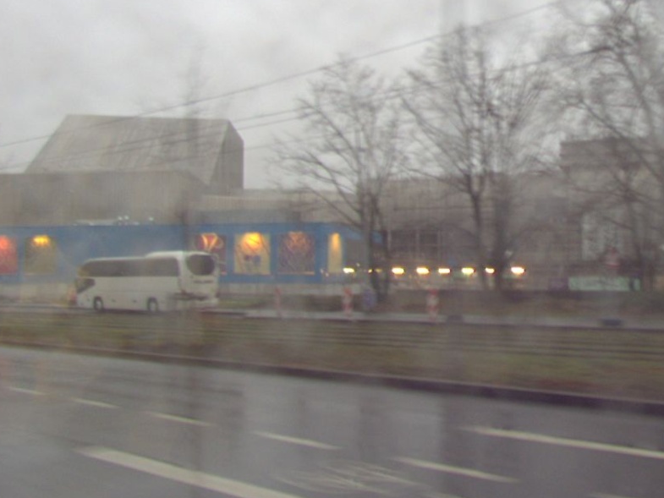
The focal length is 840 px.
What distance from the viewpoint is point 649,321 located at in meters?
34.4

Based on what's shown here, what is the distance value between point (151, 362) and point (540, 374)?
7.21 metres

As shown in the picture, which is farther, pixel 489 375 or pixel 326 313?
pixel 326 313

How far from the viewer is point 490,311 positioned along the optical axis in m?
45.2

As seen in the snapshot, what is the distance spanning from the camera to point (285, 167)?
51.6m

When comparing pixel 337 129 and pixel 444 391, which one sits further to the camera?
pixel 337 129

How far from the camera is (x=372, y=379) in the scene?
11561 mm

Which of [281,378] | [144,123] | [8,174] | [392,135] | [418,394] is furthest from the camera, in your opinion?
[392,135]

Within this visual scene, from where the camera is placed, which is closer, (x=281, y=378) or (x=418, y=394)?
(x=418, y=394)

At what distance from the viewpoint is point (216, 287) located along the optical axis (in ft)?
171

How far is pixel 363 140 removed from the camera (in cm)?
4833

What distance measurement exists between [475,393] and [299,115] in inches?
1578

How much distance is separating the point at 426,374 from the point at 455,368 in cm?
124

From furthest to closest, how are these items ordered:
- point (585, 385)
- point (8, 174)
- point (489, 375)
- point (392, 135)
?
point (392, 135) → point (8, 174) → point (489, 375) → point (585, 385)

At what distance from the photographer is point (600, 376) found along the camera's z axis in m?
11.2

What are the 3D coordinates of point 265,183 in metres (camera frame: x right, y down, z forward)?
(-3.78, -3.75, 51.42)

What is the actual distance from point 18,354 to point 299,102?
3240 centimetres

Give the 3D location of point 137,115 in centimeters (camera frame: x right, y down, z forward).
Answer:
(-361, -247, 1700)

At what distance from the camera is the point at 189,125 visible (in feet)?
58.3

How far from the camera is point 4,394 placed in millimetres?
12162

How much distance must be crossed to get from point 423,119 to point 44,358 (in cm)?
3093

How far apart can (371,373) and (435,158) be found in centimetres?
3773

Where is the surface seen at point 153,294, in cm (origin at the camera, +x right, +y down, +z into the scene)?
(-1035, 264, 5280)
